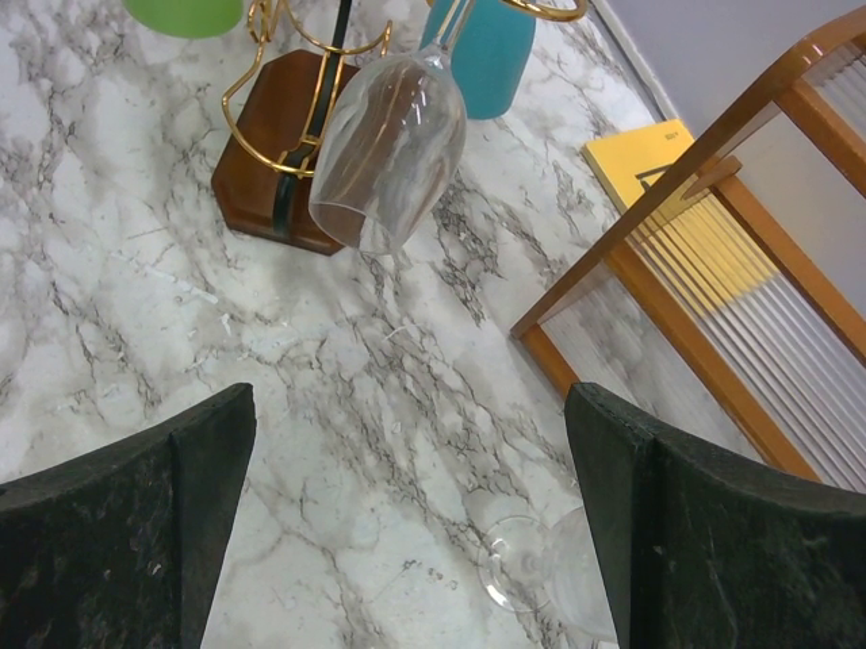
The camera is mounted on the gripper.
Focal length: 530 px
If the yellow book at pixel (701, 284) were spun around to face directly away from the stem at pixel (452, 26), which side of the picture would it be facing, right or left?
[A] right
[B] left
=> [A]
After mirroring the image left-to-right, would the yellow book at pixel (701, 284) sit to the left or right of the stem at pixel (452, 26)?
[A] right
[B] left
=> [B]
